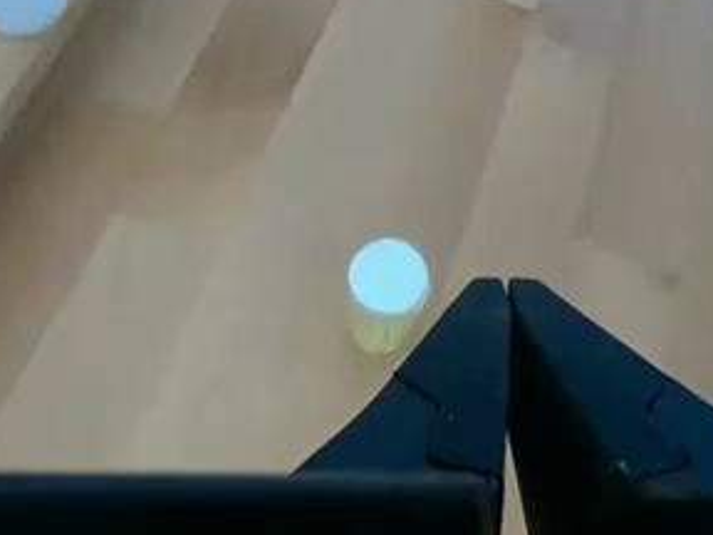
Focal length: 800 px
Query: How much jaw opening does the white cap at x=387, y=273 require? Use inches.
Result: around 1.0 inches
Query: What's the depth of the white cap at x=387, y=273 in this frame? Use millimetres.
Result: around 265 millimetres
